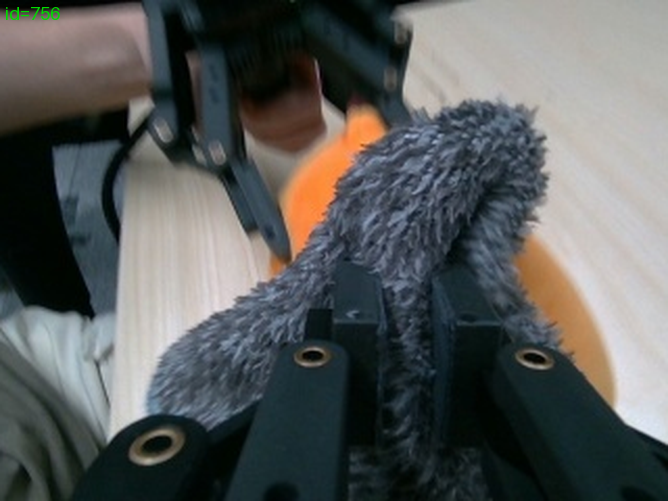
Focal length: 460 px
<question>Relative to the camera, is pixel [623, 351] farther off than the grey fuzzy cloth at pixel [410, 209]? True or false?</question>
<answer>true</answer>
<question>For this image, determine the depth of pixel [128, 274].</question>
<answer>28.2 cm</answer>
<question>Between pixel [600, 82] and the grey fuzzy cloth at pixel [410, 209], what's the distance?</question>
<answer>37.4 cm</answer>
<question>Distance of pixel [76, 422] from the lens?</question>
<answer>30.0 cm</answer>
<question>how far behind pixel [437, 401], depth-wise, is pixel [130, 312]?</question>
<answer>18.3 cm</answer>
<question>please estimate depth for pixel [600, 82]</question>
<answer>36.7 cm</answer>
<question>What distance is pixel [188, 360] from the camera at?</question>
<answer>9.5 cm</answer>
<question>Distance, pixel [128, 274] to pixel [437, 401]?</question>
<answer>24.9 cm</answer>
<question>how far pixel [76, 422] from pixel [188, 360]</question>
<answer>26.3 cm</answer>
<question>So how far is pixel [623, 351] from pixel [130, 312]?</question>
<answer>26.0 cm</answer>
